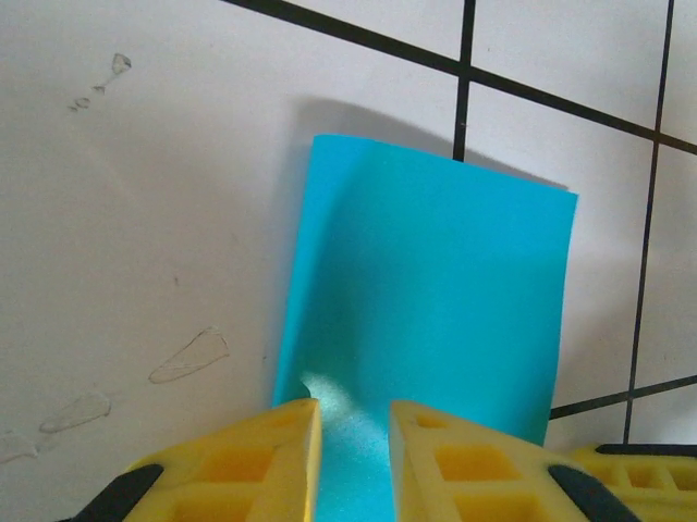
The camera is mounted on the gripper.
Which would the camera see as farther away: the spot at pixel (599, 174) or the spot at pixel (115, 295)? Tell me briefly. The spot at pixel (599, 174).
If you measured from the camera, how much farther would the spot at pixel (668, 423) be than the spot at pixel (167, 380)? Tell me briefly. Roughly 0.103 m.
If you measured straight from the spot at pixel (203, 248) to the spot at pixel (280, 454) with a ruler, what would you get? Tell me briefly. Estimated: 0.040 m.
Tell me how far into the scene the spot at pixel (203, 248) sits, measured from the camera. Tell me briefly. 0.083 m, roughly.
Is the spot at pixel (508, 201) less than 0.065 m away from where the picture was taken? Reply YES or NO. NO
